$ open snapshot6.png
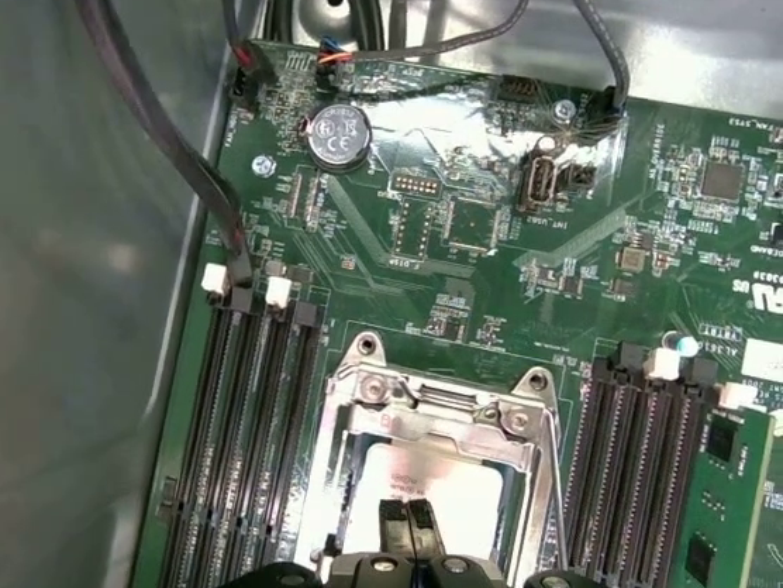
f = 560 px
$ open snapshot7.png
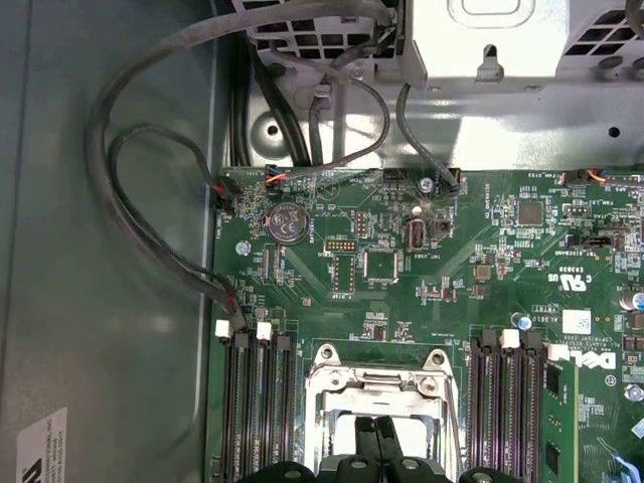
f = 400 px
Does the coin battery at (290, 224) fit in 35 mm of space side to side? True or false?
true
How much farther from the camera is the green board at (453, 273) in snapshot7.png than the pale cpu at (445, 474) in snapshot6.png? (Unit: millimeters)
29
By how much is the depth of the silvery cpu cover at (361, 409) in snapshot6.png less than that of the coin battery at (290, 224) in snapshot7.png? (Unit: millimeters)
28
